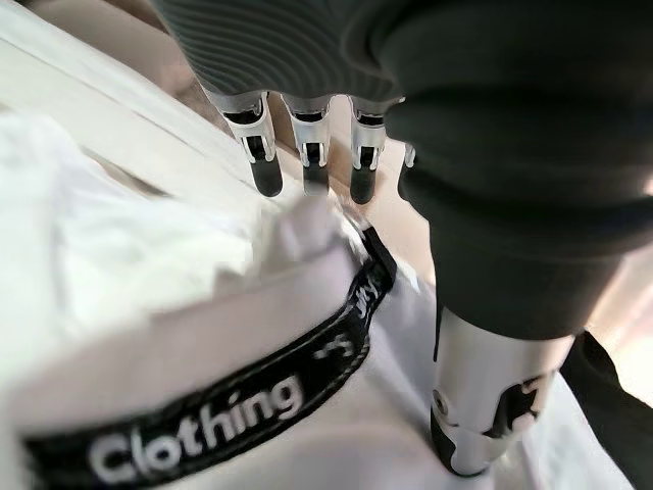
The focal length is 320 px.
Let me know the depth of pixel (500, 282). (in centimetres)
About 6.1 cm
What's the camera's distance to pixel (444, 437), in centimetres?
About 9.6 cm
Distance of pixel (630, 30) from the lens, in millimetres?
About 40 mm
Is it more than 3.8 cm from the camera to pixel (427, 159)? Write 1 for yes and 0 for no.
1
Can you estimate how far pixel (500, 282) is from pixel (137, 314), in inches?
About 5.7 in
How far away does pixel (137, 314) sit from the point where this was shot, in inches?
About 5.5 in
